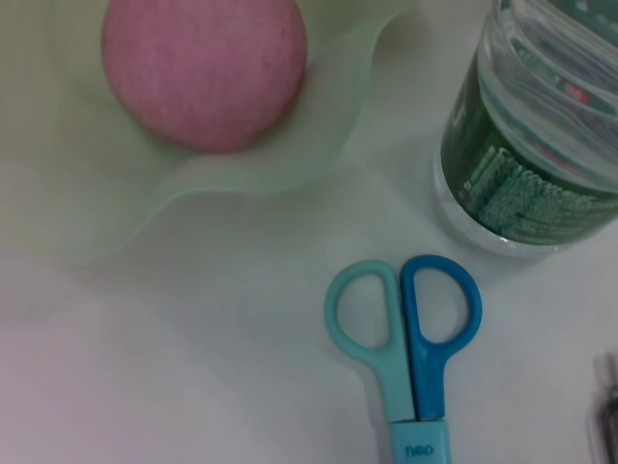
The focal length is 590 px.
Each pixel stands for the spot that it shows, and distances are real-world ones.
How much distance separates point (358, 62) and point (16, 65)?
5.99 inches

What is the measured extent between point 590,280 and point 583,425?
0.048 meters

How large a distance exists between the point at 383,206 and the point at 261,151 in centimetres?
5.1

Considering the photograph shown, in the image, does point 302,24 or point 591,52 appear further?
point 302,24

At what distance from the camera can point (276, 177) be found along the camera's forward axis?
0.567 feet

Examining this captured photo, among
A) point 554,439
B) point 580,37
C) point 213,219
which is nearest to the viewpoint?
point 580,37

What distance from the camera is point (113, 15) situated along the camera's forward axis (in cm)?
18.5

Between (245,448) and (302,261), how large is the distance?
0.220ft

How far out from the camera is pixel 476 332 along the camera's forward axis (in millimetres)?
203

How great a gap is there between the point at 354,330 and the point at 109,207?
10.3cm

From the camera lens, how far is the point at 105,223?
0.729 feet

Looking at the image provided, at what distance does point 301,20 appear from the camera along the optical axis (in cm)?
19.8

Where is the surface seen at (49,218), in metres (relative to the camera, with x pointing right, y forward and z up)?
(-0.096, 0.225, 0.006)

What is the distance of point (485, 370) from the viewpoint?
20.1cm

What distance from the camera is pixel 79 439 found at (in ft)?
0.676

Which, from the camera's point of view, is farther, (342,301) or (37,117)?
(37,117)

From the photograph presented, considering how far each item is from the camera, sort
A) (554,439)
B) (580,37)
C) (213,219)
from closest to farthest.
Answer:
(580,37), (554,439), (213,219)

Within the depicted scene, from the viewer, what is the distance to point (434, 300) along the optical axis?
0.208m

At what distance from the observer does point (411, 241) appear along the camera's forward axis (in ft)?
0.701

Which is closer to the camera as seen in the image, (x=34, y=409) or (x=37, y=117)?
(x=34, y=409)

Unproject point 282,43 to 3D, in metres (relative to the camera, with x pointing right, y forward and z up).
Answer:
(-0.006, 0.186, 0.060)

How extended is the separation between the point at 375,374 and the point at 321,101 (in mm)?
94

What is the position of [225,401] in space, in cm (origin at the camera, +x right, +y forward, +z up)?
(-2.7, 20.5, -5.8)
